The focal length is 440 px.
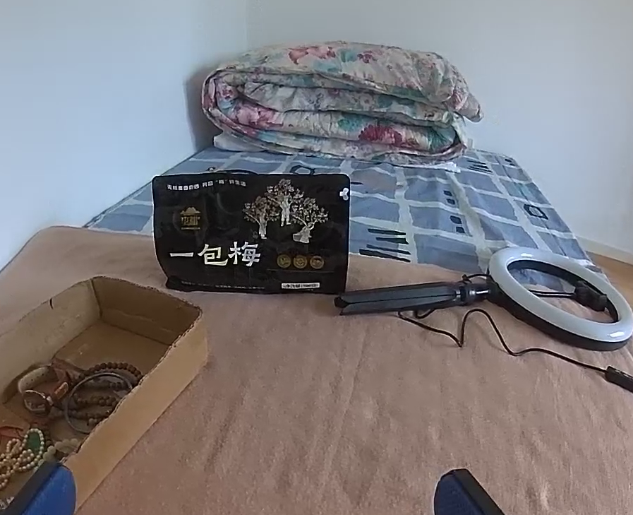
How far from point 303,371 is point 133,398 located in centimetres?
17.8

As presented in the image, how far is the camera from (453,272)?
0.624 m

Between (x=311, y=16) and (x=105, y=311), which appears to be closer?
(x=105, y=311)

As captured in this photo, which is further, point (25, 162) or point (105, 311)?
point (25, 162)

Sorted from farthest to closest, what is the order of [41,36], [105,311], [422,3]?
[422,3], [41,36], [105,311]

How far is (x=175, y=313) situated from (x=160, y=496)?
187 mm

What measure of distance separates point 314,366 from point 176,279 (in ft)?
0.743

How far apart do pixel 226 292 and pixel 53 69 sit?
536 mm

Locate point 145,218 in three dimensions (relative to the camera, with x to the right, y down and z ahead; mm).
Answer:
(-317, -81, 774)

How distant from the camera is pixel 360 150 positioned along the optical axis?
1.179 metres

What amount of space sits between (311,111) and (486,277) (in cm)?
72.6

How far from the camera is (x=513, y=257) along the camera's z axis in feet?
2.142

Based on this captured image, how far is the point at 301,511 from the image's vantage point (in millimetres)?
280

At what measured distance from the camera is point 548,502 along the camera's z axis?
290 mm

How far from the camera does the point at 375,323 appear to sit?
1.639ft

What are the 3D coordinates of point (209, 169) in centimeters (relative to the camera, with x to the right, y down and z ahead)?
(-26.4, -23.0, 106.6)

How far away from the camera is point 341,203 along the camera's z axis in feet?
1.646

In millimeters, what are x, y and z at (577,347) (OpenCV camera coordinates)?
(345, 98, 485)

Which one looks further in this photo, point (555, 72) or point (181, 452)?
point (555, 72)

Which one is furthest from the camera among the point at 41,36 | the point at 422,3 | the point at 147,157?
the point at 422,3

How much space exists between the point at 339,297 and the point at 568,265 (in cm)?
45.2

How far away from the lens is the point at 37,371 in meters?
0.358

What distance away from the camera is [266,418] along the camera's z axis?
0.361 meters
